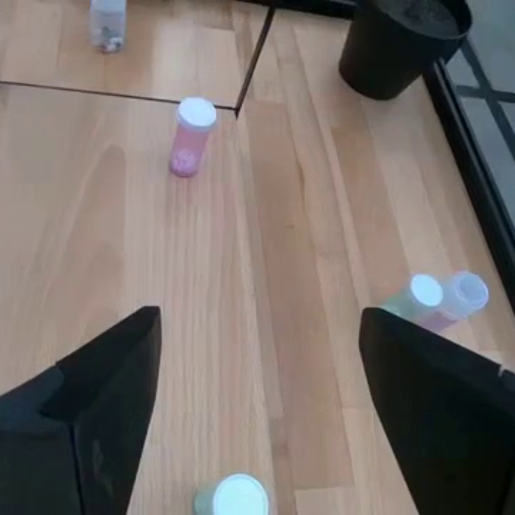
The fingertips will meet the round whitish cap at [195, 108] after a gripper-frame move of 0.026 meters left, 0.039 meters up and 0.237 meters forward.
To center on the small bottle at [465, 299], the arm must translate right.
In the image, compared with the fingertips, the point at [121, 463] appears lower.
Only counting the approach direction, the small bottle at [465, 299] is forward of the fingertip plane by 0.225 meters.
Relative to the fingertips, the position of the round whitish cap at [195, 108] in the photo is higher.
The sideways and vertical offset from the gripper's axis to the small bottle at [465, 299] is 0.182 meters right and 0.102 meters down.
